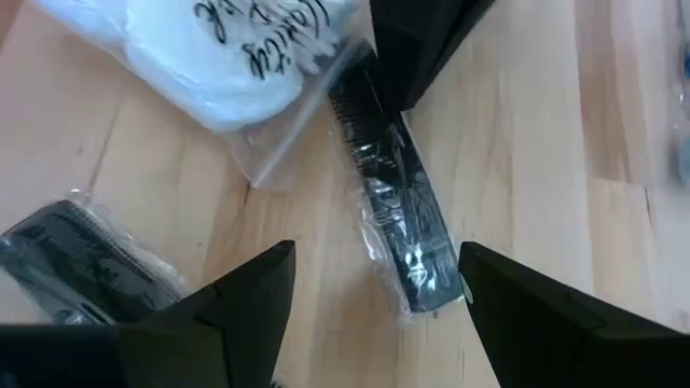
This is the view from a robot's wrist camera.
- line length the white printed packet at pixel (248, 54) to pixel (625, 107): 20.9 cm
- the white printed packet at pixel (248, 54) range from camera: 12.8 cm
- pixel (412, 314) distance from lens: 14.3 cm
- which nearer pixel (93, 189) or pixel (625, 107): pixel (93, 189)
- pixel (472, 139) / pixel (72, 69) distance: 17.3 cm
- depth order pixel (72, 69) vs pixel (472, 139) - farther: pixel (472, 139)
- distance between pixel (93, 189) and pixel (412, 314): 13.1 cm
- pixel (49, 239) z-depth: 12.0 cm
